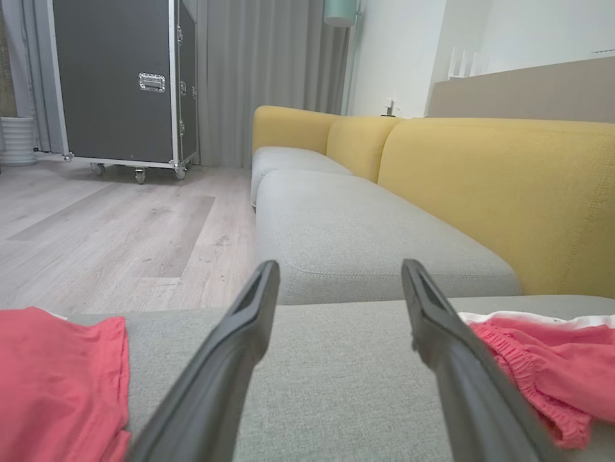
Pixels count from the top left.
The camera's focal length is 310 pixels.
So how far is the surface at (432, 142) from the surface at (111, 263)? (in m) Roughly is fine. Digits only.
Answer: 1.29
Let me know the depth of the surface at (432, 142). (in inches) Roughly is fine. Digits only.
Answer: 45
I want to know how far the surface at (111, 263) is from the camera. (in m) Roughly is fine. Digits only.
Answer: 1.22
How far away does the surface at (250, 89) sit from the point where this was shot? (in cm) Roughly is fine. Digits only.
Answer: 329
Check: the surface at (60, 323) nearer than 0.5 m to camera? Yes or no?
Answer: Yes.
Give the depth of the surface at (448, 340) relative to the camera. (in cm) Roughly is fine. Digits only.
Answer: 7
